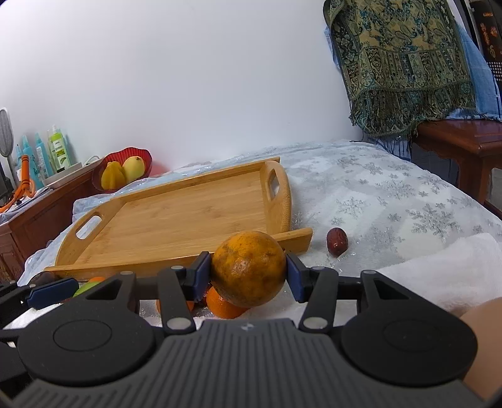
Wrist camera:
In the OpenGL convention, where the camera looks down the negative z axis, which object has a z value nearer to zero, the dark purple fruit at pixel [337, 241] or the mottled orange round fruit at pixel [248, 271]?
Options: the dark purple fruit | the mottled orange round fruit
=> the mottled orange round fruit
Consider two claims. First: the dark purple fruit at pixel [337, 241] is farther from the lens than the mottled orange round fruit at pixel [248, 271]. Second: the mottled orange round fruit at pixel [248, 271] is farther from the lens than the dark purple fruit at pixel [337, 241]. Which one is wrong, the second claim or the first claim?
Options: the first claim | the second claim
=> the second claim
